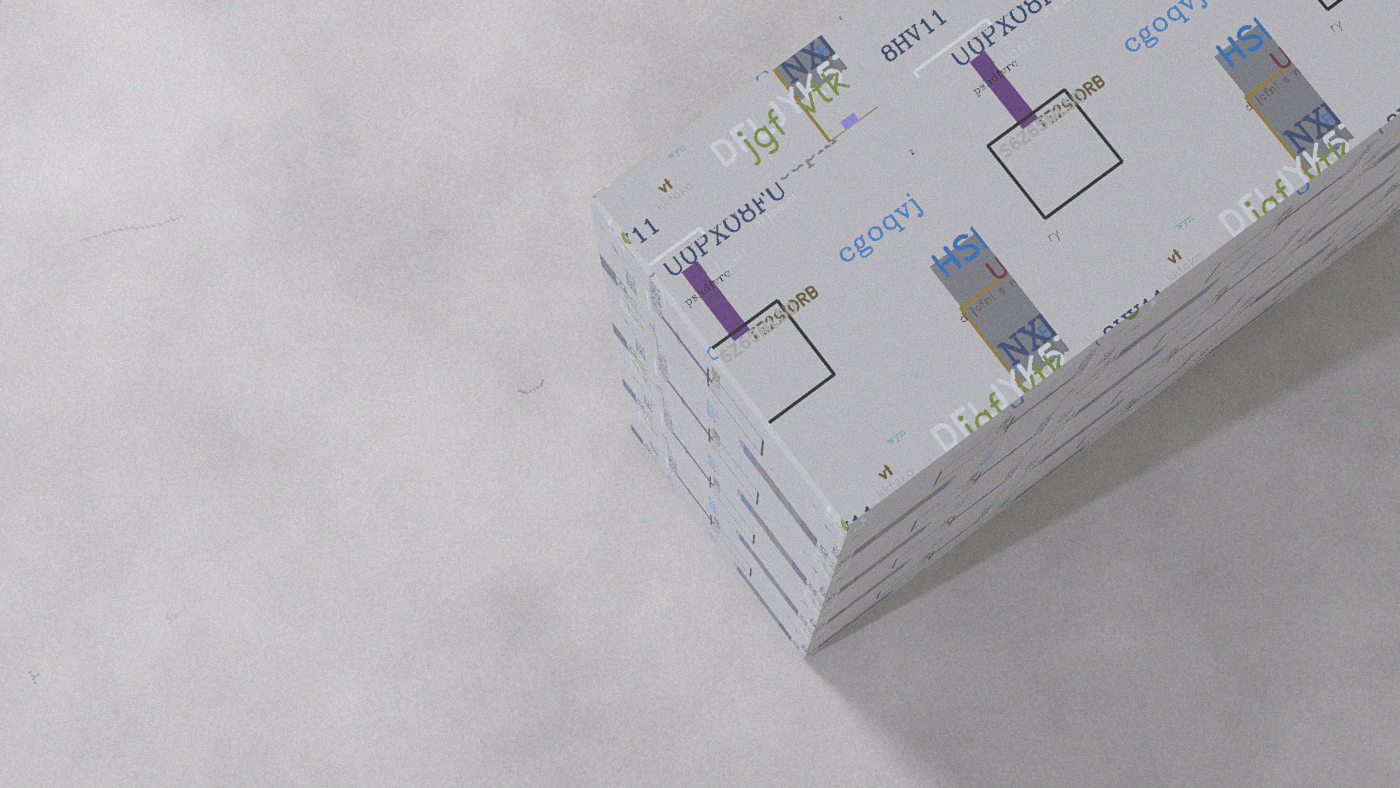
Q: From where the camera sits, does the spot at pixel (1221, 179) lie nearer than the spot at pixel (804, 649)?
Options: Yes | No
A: Yes
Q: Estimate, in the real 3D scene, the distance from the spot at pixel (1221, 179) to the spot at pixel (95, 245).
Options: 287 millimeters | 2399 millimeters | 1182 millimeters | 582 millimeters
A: 287 millimeters
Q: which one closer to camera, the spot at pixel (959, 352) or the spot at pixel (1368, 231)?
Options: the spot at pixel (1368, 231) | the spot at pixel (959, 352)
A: the spot at pixel (959, 352)
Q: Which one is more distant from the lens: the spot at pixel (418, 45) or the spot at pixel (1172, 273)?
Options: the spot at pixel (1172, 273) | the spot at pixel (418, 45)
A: the spot at pixel (418, 45)
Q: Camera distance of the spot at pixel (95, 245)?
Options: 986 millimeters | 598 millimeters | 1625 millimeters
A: 598 millimeters
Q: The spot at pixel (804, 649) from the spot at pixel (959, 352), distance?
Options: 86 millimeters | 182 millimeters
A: 182 millimeters
